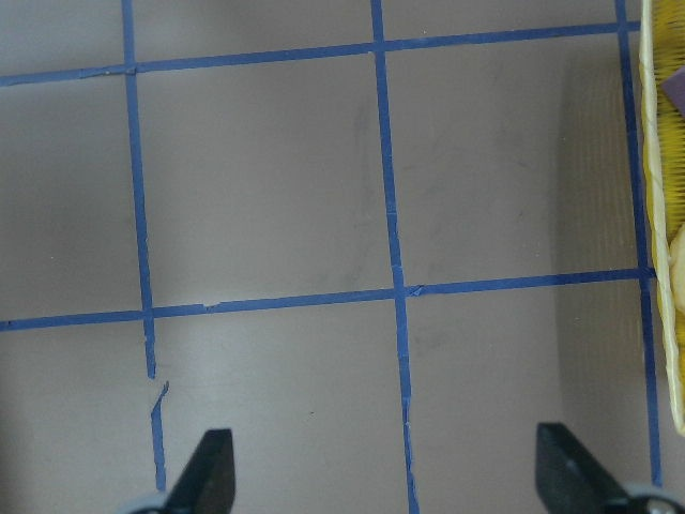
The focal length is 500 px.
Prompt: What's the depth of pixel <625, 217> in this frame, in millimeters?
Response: 473 millimeters.

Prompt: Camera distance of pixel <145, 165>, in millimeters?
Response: 478 millimeters, roughly.

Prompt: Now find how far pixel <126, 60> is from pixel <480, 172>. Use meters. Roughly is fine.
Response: I'd say 0.36 meters.

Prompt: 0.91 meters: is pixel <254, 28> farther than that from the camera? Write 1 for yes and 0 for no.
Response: 0

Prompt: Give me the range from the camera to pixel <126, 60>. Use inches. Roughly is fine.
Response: I'd say 19 inches.

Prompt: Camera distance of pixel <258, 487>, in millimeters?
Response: I'd say 477 millimeters.

